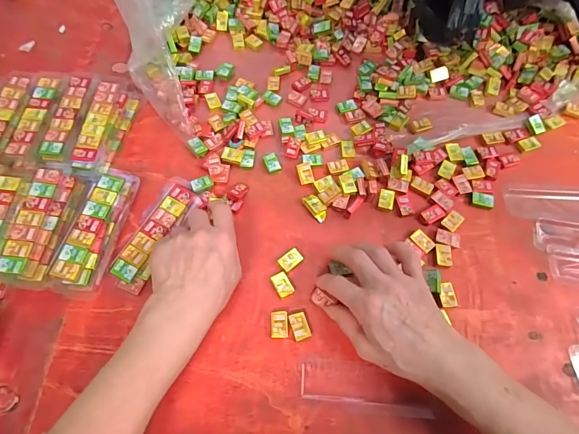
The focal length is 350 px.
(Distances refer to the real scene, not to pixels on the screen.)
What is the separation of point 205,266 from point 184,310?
42 mm

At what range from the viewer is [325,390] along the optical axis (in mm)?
335

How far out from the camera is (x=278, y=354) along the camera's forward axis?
0.347 meters

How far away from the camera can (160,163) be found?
0.440 metres

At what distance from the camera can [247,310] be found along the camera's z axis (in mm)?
363

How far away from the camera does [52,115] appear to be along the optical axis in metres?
0.418

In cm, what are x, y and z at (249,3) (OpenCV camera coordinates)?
(-6.3, -32.9, 53.6)

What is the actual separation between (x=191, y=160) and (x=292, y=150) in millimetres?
129

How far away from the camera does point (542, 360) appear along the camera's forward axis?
0.359 metres

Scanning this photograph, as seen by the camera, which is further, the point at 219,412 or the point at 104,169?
the point at 104,169

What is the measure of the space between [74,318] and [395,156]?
1.331 feet

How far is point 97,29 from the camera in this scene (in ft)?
1.764

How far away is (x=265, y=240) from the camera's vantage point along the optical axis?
39.7 cm

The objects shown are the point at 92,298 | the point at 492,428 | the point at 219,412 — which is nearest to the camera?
the point at 492,428

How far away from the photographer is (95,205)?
1.205 feet

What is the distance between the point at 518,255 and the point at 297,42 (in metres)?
0.410

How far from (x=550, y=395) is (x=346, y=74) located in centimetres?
44.9

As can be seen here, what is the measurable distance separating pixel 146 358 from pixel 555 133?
558 mm

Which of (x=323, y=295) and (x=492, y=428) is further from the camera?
(x=323, y=295)

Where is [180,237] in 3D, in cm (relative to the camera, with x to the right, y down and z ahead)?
(-10.2, 1.9, 32.0)

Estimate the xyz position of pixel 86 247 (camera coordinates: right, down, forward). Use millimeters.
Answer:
(-208, 32, 349)

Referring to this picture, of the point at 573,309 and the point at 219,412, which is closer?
the point at 219,412

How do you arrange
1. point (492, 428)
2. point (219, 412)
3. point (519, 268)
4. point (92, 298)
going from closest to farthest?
point (492, 428), point (219, 412), point (92, 298), point (519, 268)
